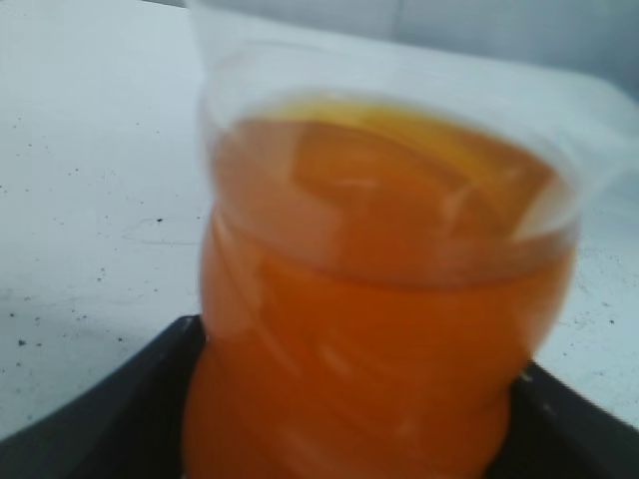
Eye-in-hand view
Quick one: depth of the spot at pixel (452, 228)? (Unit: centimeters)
21.1 cm.
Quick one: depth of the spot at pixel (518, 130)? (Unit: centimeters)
31.3 cm.
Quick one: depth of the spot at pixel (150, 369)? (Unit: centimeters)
8.8 cm.
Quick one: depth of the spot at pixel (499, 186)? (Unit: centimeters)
25.1 cm.
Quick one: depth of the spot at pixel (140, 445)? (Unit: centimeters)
8.0 cm.
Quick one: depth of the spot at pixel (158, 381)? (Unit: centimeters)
8.9 cm.
